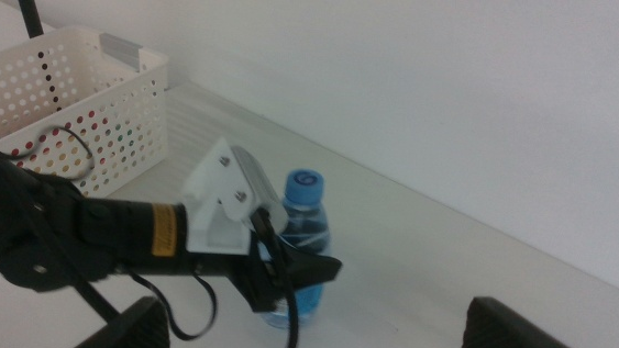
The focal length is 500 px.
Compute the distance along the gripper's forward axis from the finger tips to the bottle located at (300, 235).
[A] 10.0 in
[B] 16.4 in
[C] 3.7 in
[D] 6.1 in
[A]
